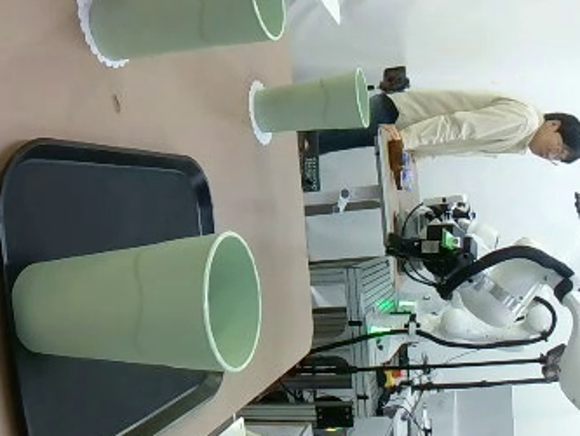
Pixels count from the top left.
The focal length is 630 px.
The distance between the lens and the spot at <424, 68> is 133.1 inches.
The Euclidean distance from the spot at <260, 131> to the spot at <265, 88> measures 3.8 inches.
Given the spot at <33, 86> and the spot at <267, 67>, the farther one from the lens is the spot at <267, 67>.
As far as I can tell, the spot at <0, 133> is 16.2 inches from the camera.
The range from the camera to the spot at <260, 131> is 39.0 inches.
